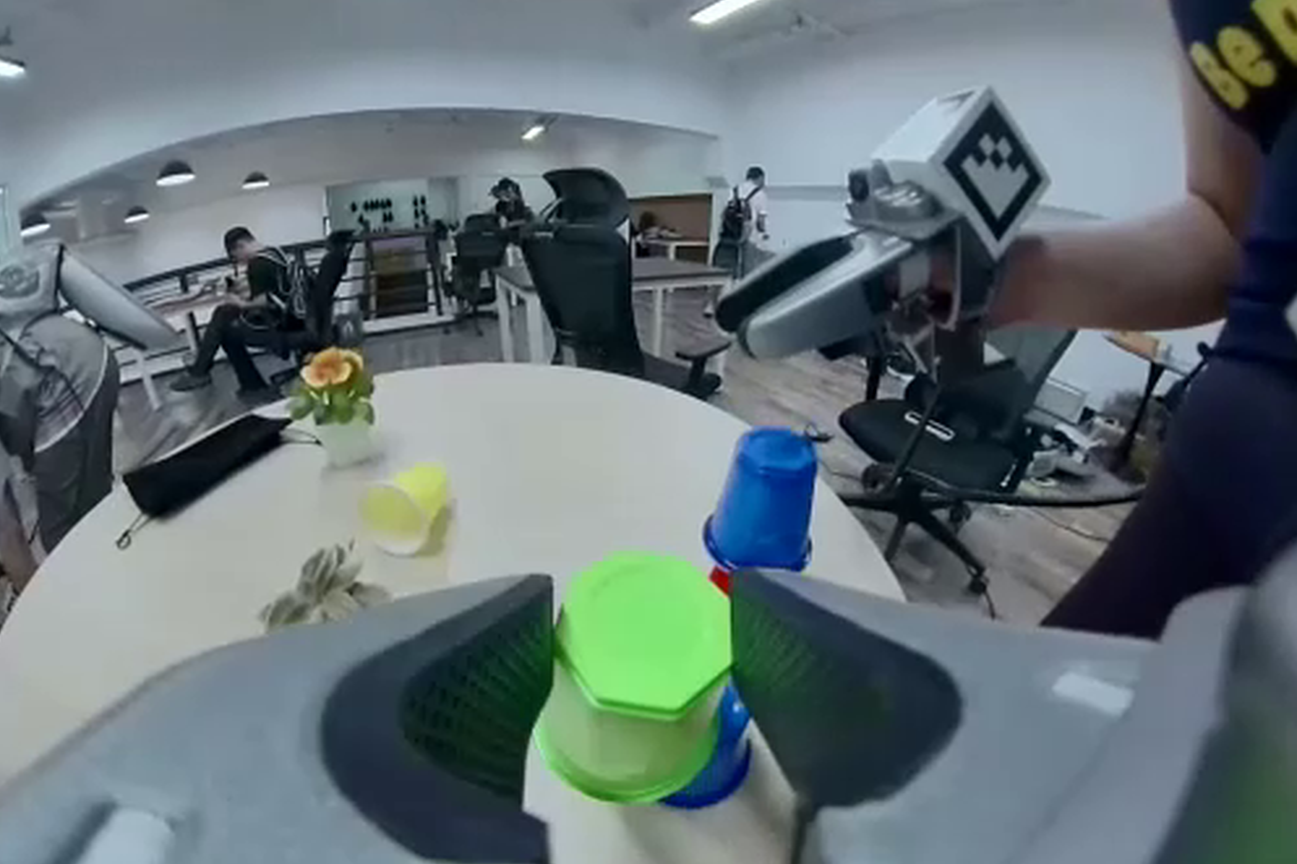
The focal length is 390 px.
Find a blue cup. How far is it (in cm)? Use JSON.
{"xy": [763, 518], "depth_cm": 21.2}
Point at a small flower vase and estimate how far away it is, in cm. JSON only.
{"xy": [350, 442], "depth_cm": 41.6}
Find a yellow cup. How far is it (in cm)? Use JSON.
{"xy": [403, 507], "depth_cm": 30.8}
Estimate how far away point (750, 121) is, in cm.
409.6
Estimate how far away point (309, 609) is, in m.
0.186
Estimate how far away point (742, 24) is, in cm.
327.3
